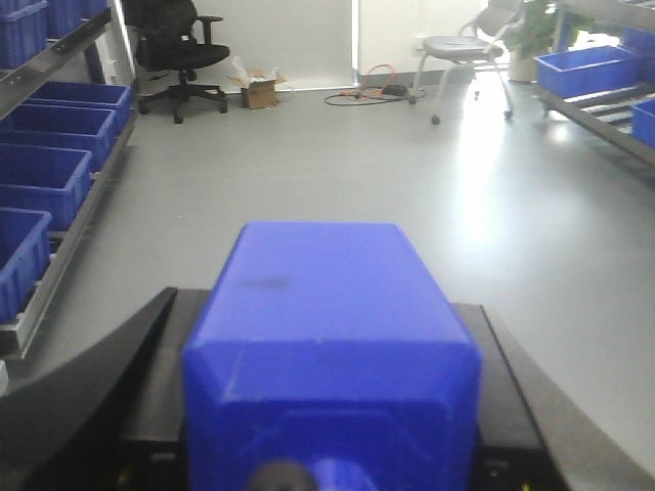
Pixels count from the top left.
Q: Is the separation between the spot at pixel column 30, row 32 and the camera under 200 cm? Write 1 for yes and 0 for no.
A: 1
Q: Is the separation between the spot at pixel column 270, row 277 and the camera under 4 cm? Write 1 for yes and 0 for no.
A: 0
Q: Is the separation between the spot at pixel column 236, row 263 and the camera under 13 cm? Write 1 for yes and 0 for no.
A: 1
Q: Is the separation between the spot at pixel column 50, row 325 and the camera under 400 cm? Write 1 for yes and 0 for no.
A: 1
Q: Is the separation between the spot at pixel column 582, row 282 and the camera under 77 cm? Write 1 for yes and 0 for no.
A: 0
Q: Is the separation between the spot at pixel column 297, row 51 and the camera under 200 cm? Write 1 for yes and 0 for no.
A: 0
